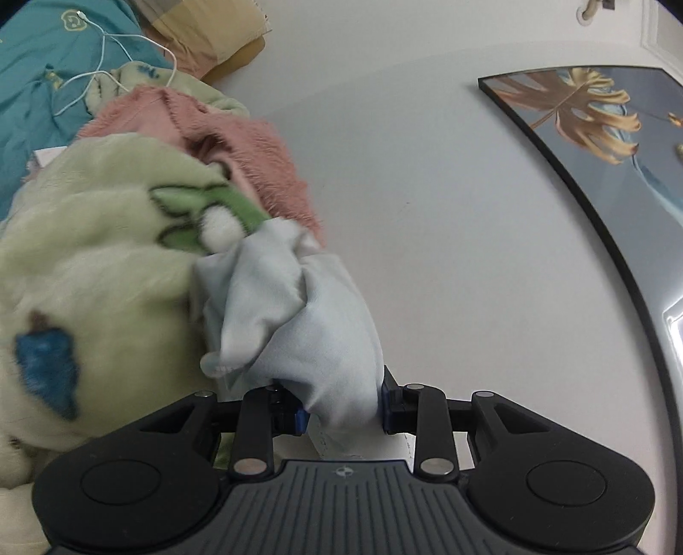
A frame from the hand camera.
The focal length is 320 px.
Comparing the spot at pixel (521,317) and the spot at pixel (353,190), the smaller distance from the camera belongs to the spot at pixel (521,317).
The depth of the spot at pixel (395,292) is 58.4 centimetres.
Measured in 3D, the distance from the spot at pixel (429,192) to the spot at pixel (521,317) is 33.9 centimetres.
